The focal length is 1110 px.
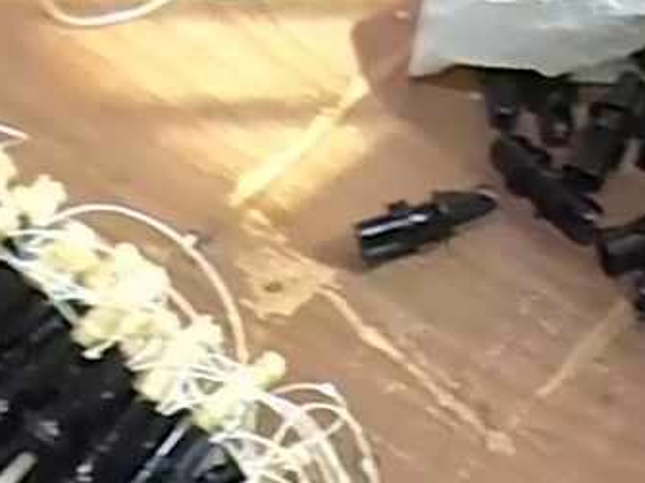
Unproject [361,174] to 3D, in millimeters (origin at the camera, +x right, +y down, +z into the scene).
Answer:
(19, -34, 553)

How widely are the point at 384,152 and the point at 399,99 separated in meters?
0.04

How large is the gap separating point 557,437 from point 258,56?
26.3cm

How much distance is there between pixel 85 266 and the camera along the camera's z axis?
0.45 metres

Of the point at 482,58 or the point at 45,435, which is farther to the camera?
the point at 482,58

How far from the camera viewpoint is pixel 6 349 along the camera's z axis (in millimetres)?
449

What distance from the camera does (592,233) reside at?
0.52 metres

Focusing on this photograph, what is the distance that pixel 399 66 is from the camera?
23.10 inches

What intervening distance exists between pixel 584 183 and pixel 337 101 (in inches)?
5.42

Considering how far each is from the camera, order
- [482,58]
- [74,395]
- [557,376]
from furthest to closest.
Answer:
1. [482,58]
2. [557,376]
3. [74,395]

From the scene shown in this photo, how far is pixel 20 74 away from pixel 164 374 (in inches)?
9.33

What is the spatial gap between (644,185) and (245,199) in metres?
0.20

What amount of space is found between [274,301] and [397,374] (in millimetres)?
68

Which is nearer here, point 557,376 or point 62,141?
point 557,376

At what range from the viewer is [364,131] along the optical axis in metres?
0.57

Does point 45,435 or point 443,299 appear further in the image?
point 443,299

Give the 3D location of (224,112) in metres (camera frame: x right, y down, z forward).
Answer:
(-0.051, -0.067, 0.586)

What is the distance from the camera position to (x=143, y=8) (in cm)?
62.2

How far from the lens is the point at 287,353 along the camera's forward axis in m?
0.51

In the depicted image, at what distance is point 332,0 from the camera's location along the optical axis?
0.61 m

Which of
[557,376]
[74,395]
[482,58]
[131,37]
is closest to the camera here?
[74,395]

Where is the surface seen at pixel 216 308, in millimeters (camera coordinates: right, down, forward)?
(-48, 31, 517)

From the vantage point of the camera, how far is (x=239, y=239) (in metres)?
0.54
